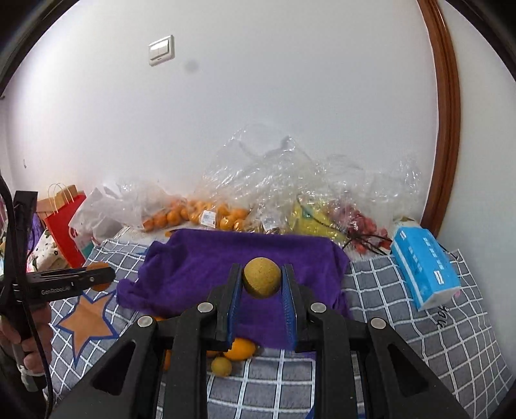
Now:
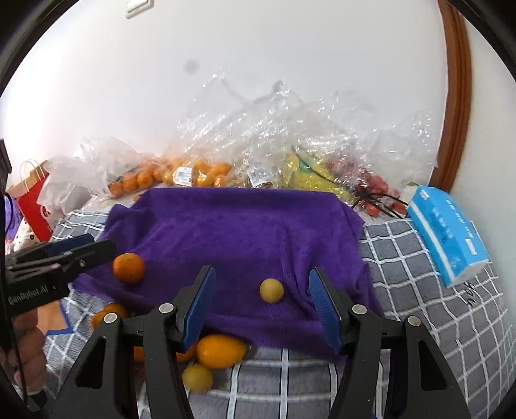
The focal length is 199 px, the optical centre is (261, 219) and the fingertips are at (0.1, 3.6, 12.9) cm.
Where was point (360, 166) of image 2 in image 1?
[350, 214]
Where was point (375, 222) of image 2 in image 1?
[362, 259]
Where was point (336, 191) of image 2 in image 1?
[331, 234]
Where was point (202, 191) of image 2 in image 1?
[225, 234]
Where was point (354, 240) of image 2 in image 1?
[338, 274]
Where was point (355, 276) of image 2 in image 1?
[333, 300]
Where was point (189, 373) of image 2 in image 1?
[216, 362]
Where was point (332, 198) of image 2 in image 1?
[326, 241]
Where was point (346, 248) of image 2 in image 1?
[330, 281]
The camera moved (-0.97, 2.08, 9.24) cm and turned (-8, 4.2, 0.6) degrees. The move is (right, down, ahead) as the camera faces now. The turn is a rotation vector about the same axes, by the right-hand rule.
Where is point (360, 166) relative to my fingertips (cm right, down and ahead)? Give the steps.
Match in image 1: (350, 214)
Lens distortion: too large to triangulate
Depth by eye ~ 29.5 cm
Right of the camera ~ 16.4 cm
Down from the camera ~ -8.9 cm
From the fingertips = (right, down, depth) - fingertips = (16.4, -8.9, 29.5) - (0.1, 3.6, 12.9) = (16.3, -12.5, 16.6) cm
Would the fingertips close on that exact spot? no
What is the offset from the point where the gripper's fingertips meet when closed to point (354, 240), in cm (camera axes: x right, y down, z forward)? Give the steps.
Match in image 1: (338, 274)
Lens distortion: small
Without the rotation = (338, 274) rotated by (8, -4.2, -0.6) degrees = (320, 243)
Parallax in x = 320 - 354 = -34 px
Pixels from centre = 320 - 261 = 59 px
Depth = (focal length * move right - pixels from centre * move ahead) / parallax = (199 * (-0.97) - 59 * 9.24) / (-34) = (-193.03 - 545.16) / (-34) = -738.19 / (-34) = 21.7 cm
Right of the camera ~ 11.0 cm
Down from the camera ~ 2.4 cm
From the fingertips = (right, down, depth) - fingertips = (11.0, 2.4, 21.7) - (0.1, 3.6, 12.9) = (10.9, -1.2, 8.8) cm
Would the fingertips close on that exact spot? no
